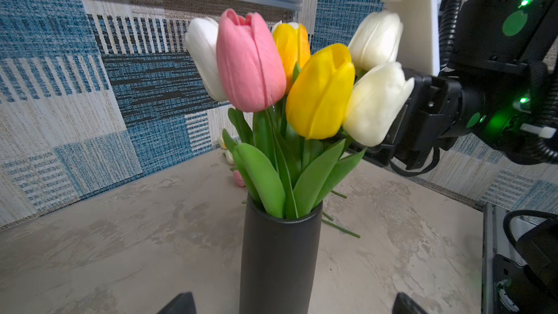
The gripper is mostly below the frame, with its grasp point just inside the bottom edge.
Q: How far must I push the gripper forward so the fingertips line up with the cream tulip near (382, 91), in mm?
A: 74 mm
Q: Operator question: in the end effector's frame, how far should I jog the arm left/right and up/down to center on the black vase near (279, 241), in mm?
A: left: 9 mm / down: 32 mm
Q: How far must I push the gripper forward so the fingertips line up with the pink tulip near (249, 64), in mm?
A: 59 mm
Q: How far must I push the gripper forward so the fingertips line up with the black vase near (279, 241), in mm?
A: 77 mm
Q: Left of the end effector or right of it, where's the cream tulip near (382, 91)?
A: right
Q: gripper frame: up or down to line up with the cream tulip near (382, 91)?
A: up
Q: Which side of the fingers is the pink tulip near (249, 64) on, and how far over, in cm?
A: left: 1.9 cm
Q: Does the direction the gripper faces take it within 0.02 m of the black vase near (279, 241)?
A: no
